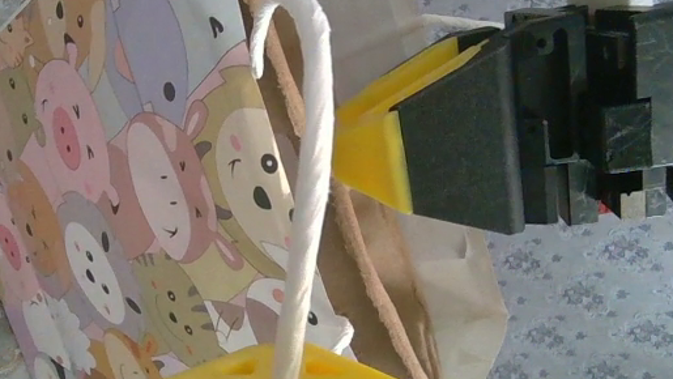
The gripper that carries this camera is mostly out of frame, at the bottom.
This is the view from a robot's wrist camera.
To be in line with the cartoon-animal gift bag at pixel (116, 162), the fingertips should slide 0.059 metres left.
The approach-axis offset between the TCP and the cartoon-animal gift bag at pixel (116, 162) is 0.104 metres.
